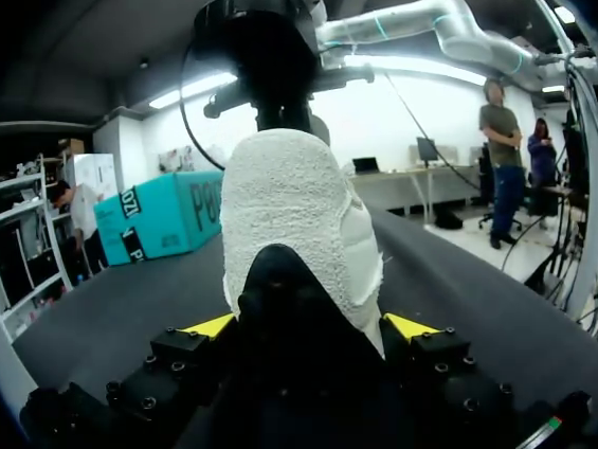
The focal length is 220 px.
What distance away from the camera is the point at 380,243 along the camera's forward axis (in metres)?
0.279

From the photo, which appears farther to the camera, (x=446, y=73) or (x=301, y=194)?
(x=446, y=73)

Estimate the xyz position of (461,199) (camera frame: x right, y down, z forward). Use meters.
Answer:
(2.869, -0.485, 3.183)

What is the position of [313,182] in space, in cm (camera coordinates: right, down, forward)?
(0.6, -1.6, 8.5)

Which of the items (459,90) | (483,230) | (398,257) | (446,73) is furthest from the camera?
(459,90)

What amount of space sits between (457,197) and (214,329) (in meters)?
4.205

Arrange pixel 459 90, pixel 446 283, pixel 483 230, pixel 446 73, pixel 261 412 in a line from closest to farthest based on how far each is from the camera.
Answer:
pixel 261 412
pixel 446 283
pixel 483 230
pixel 446 73
pixel 459 90

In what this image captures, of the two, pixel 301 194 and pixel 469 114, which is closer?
pixel 301 194

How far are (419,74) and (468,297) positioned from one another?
418.0cm

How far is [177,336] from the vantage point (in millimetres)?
68

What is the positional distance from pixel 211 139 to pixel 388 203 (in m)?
2.890

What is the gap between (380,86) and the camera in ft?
9.318

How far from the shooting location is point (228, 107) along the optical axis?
16.8 cm

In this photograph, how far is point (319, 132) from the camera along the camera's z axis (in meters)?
0.173

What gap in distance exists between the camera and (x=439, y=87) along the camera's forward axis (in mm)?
2794

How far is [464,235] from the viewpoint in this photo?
2.075m

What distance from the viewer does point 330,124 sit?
300.2cm

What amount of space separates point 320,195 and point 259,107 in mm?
119

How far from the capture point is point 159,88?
238.6cm

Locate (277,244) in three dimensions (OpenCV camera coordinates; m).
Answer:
(-0.008, 0.007, 0.083)

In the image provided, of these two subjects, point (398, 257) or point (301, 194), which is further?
point (398, 257)

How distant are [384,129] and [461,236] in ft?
6.304

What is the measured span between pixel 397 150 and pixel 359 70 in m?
3.419
